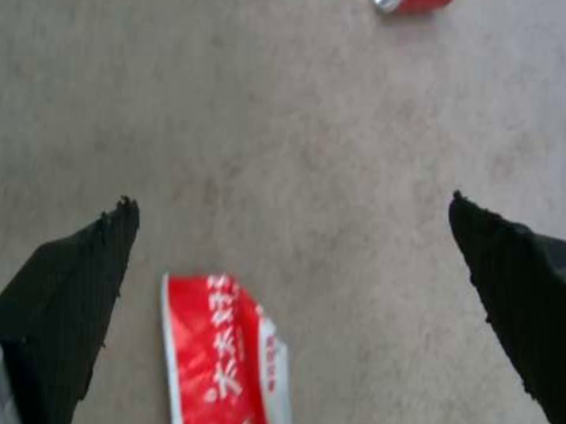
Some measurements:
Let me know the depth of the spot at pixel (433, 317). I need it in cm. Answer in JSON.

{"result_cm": 49.5}

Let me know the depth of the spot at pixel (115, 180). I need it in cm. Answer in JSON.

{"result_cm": 32.3}

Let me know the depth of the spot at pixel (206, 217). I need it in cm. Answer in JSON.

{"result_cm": 36.0}

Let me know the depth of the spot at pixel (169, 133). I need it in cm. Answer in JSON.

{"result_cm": 35.5}

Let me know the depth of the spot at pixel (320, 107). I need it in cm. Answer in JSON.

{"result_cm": 45.7}

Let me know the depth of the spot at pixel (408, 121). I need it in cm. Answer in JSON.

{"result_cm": 53.4}

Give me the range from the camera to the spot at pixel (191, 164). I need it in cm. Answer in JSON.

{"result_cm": 36.1}

